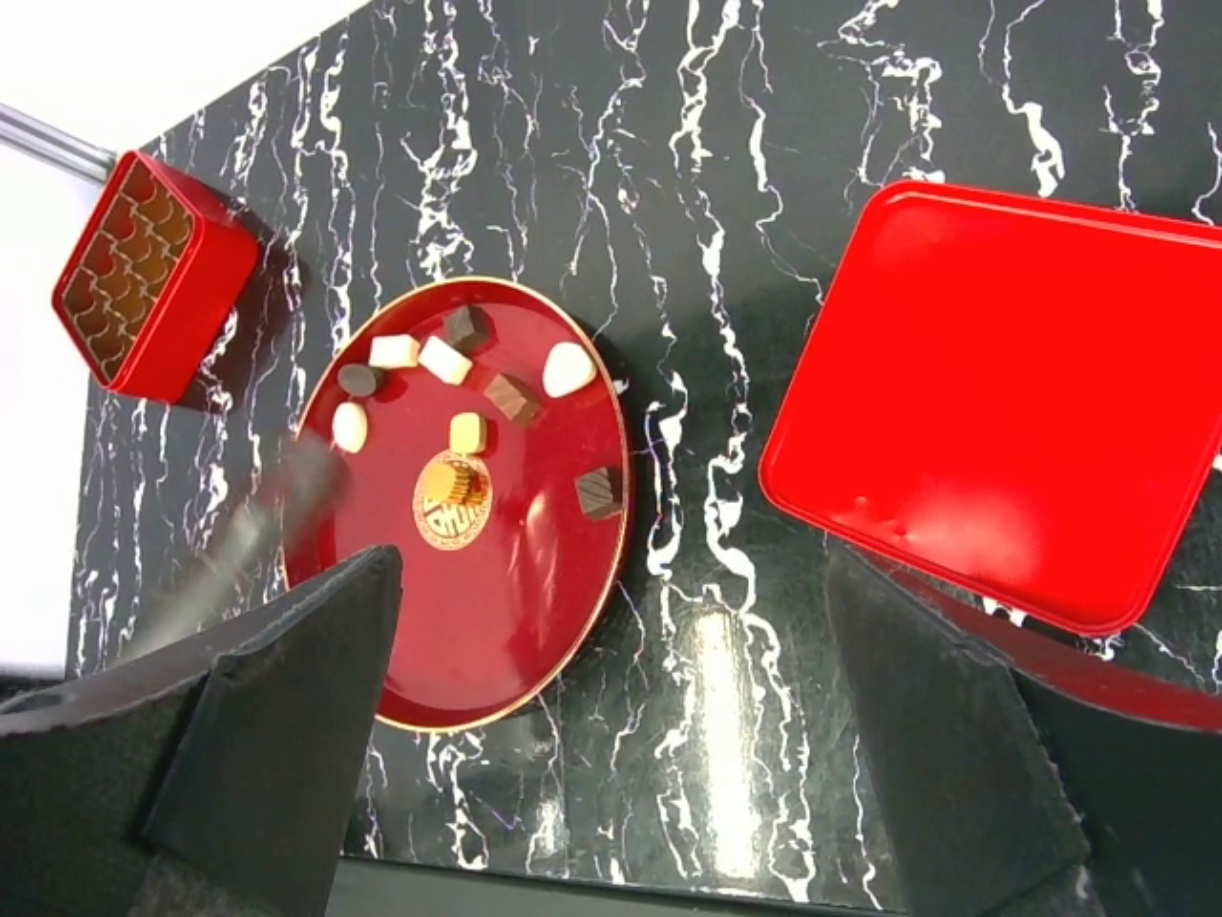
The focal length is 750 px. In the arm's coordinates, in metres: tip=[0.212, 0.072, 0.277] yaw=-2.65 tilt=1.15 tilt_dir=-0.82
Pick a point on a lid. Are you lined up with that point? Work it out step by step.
Lid: at (1003, 405)
Going straight down, the gripper lands at: (877, 599)
Offset right in the picture ≈ 0.067 m
Offset up in the picture ≈ 0.090 m
Picture right, in the arm's axes = (cos(yaw), sin(yaw)) = (cos(-2.65), sin(-2.65)) = (-0.882, -0.472)
Picture up, in the arm's axes = (-sin(yaw), cos(yaw)) = (0.472, -0.882)
Move = offset right × picture right + offset up × picture up = 0.067 × (-0.882, -0.472) + 0.090 × (0.472, -0.882) = (-0.017, -0.111) m
Target = tip + move = (0.212, 0.072) + (-0.017, -0.111) = (0.195, -0.039) m
Length of the move = √((-0.017)² + (-0.111)²) = 0.112 m
Lined up (within 0.02 m)? 0.112 ≥ 0.02, so no
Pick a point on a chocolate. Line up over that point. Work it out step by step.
Chocolate: at (600, 488)
Going straight down, the gripper lands at: (877, 599)
Offset right in the picture ≈ -0.150 m
Offset up in the picture ≈ 0.068 m
Picture right, in the arm's axes = (cos(yaw), sin(yaw)) = (cos(-2.65), sin(-2.65)) = (-0.882, -0.472)
Picture up, in the arm's axes = (-sin(yaw), cos(yaw)) = (0.472, -0.882)
Move = offset right × picture right + offset up × picture up = -0.150 × (-0.882, -0.472) + 0.068 × (0.472, -0.882) = (0.164, 0.011) m
Target = tip + move = (0.212, 0.072) + (0.164, 0.011) = (0.376, 0.083) m
Length of the move = √(0.164² + 0.011²) = 0.164 m
Lined up already (within 0.02 m)? 0.164 ≥ 0.02, so no
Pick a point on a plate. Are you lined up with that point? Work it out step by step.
Plate: at (506, 574)
Going straight down, the gripper lands at: (877, 599)
Offset right in the picture ≈ -0.230 m
Offset up in the picture ≈ 0.021 m
Picture right, in the arm's axes = (cos(yaw), sin(yaw)) = (cos(-2.65), sin(-2.65)) = (-0.882, -0.472)
Picture up, in the arm's axes = (-sin(yaw), cos(yaw)) = (0.472, -0.882)
Move = offset right × picture right + offset up × picture up = -0.230 × (-0.882, -0.472) + 0.021 × (0.472, -0.882) = (0.213, 0.090) m
Target = tip + move = (0.212, 0.072) + (0.213, 0.090) = (0.425, 0.162) m
Length of the move = √(0.213² + 0.090²) = 0.231 m
Lined up (within 0.02 m)? 0.231 ≥ 0.02, so no
